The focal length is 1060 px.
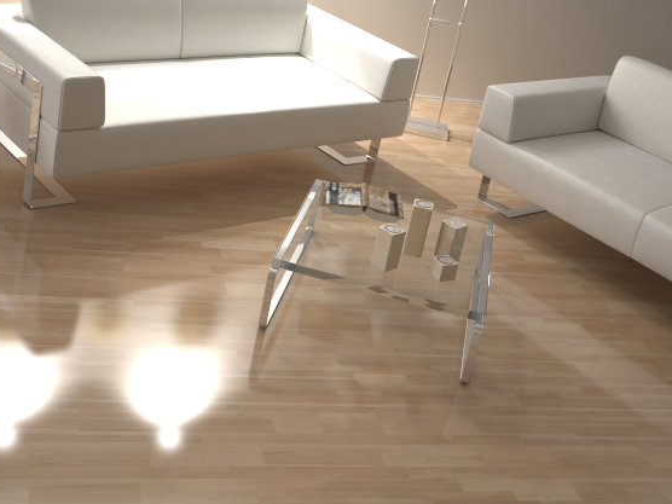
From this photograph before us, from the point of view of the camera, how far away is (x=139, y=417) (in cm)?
301

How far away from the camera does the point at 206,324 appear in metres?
3.49

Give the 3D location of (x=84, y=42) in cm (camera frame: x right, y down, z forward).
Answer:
(-104, -86, 428)

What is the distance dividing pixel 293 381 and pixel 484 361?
707mm

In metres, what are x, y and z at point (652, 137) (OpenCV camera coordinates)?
(1.39, -0.51, 4.68)

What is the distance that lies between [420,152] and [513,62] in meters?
1.23

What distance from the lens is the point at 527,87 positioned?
460 centimetres

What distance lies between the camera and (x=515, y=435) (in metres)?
3.30

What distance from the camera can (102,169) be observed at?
3.90m

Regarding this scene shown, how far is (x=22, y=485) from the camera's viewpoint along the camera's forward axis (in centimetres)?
268

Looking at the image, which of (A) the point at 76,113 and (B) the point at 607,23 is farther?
(B) the point at 607,23

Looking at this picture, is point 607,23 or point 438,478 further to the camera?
point 607,23

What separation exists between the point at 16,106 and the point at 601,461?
7.85 feet

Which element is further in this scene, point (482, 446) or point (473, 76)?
point (473, 76)

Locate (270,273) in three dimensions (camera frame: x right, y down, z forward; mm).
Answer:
(-213, 67, 3446)

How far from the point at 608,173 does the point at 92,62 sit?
218cm

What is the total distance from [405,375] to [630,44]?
3.61 meters

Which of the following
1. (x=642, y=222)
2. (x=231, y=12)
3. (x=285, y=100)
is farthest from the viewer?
(x=231, y=12)

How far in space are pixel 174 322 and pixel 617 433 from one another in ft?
4.70

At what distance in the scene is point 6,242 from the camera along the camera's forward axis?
3701mm

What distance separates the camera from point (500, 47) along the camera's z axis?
6097 millimetres

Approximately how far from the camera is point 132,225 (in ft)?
13.1

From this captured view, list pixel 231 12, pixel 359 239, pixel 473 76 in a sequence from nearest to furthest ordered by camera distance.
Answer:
1. pixel 359 239
2. pixel 231 12
3. pixel 473 76
